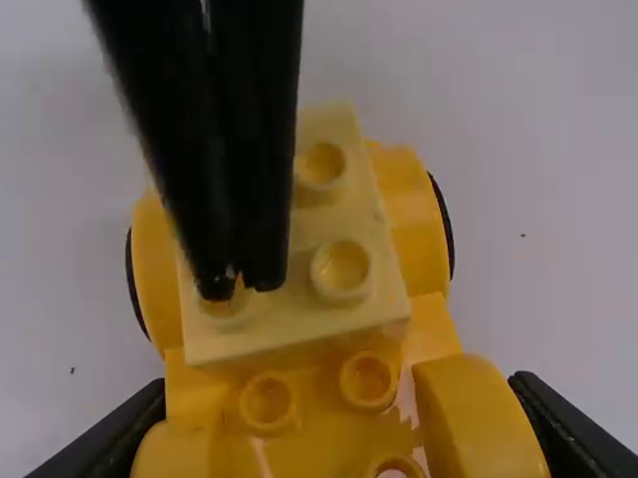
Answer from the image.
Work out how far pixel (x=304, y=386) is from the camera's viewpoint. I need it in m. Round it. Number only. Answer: 0.08
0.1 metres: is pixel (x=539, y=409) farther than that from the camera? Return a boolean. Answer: false
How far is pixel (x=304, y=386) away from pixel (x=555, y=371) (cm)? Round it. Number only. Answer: 6
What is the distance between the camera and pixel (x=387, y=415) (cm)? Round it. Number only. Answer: 8
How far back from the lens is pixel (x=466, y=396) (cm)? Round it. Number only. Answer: 7
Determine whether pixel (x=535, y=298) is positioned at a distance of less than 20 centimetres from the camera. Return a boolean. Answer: true
